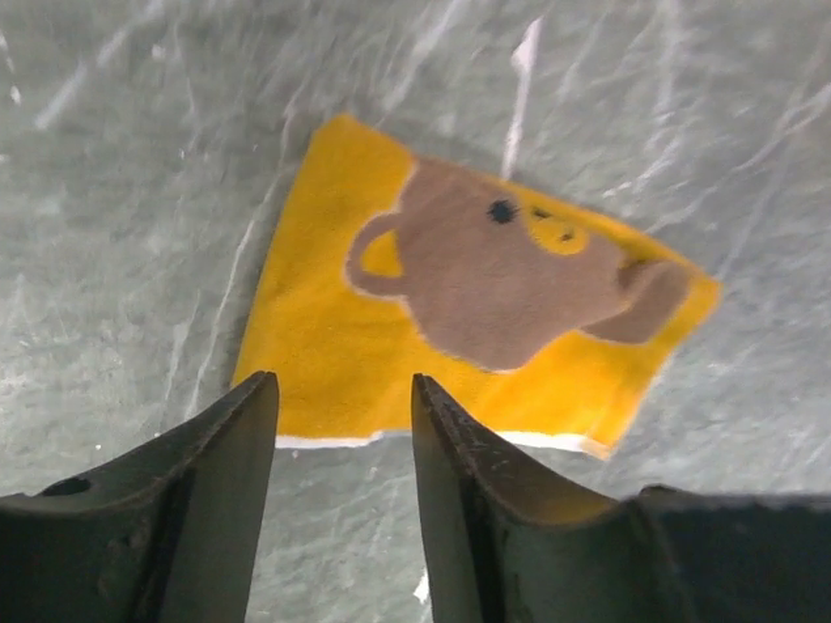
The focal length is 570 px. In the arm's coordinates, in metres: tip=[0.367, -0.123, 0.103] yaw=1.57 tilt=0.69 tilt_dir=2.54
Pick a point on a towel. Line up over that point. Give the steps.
Towel: at (442, 275)
Going straight down, the gripper lands at: (260, 296)
Error right in the picture ≈ 0.076 m
Error up in the picture ≈ 0.003 m
Picture right, in the arm's axes = (cos(yaw), sin(yaw)) = (cos(1.57), sin(1.57)) = (0.001, 1.000)
Picture up, in the arm's axes = (-sin(yaw), cos(yaw)) = (-1.000, 0.001)
Move = error right × picture right + error up × picture up = 0.076 × (0.001, 1.000) + 0.003 × (-1.000, 0.001) = (-0.003, 0.076) m
New position = tip + move = (0.367, -0.123) + (-0.003, 0.076) = (0.364, -0.047) m
Distance to move = √((-0.003)² + 0.076²) = 0.076 m
Lined up before moving (within 0.02 m)? 0.076 ≥ 0.02, so no
